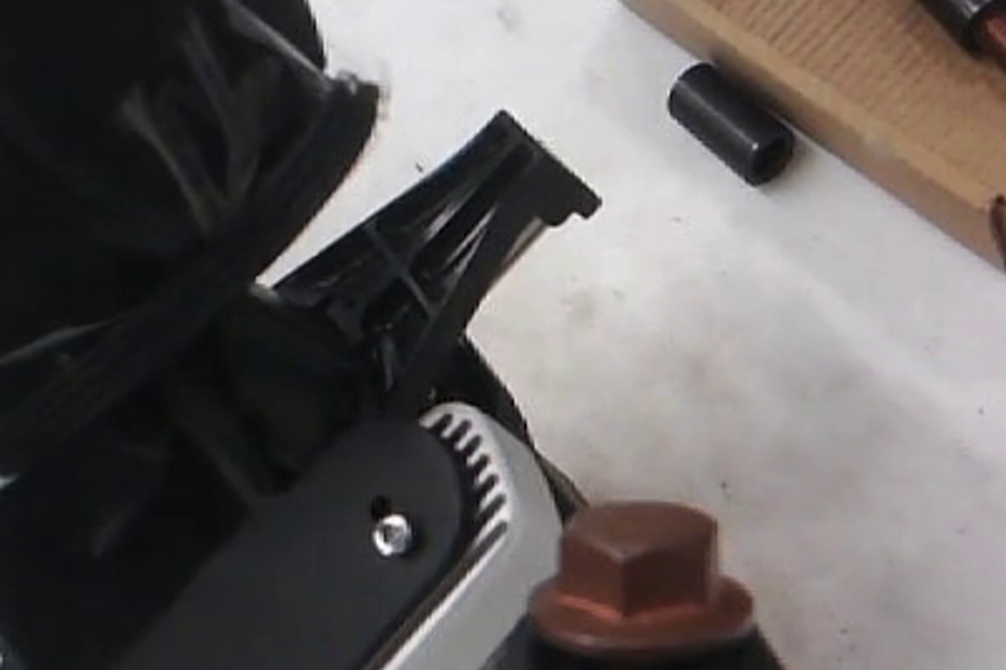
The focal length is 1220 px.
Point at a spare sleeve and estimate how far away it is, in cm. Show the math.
Pixel: (731, 121)
Opposite edges: (679, 76), (783, 167)
Size in the image = √((783 − 679)² + (167 − 76)²) = 138 px
Actual size ≈ 3.8 cm
Distance = focal length × actual size ÷ size in the image = 1220 × 3.8 ÷ 138 = 33.6 cm
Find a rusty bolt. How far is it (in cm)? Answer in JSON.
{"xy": [638, 588], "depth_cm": 10.4}
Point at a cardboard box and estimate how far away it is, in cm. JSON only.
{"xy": [914, 166], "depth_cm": 27.3}
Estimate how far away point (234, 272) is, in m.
0.173
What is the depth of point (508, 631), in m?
0.165
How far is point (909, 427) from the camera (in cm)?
29.5
